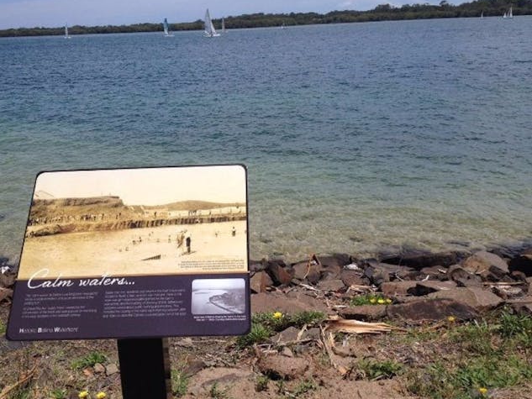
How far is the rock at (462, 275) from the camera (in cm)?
665.6
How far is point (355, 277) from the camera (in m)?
6.857
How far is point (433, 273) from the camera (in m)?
7.133
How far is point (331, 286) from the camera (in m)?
6.523
